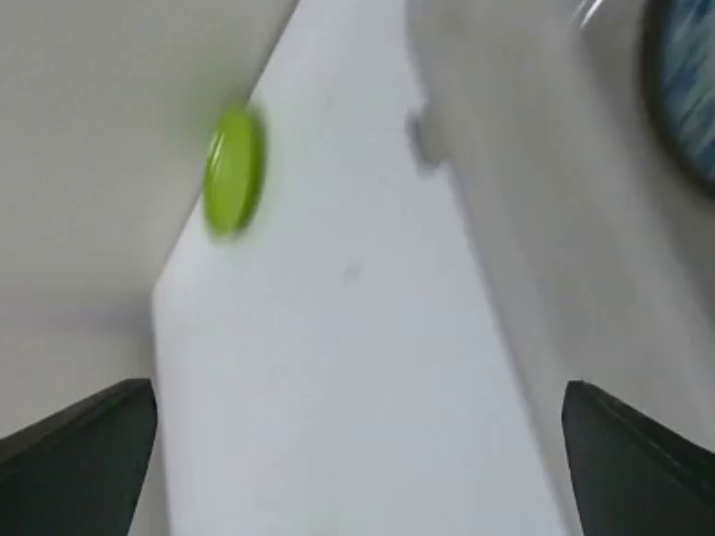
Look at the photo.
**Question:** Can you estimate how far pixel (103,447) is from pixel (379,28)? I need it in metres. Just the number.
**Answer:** 0.512

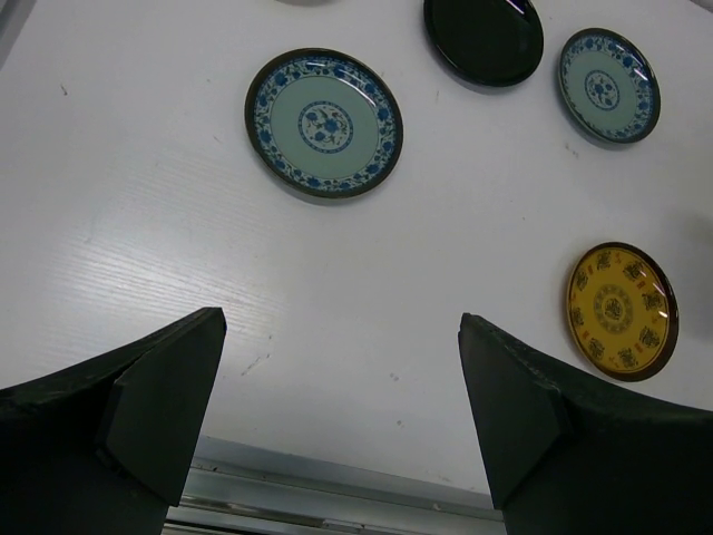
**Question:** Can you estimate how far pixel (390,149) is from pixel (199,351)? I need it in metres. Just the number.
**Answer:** 0.338

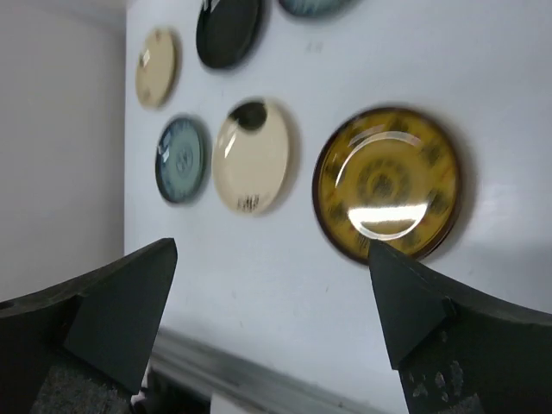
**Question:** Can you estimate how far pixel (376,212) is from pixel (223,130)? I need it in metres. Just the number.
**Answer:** 0.269

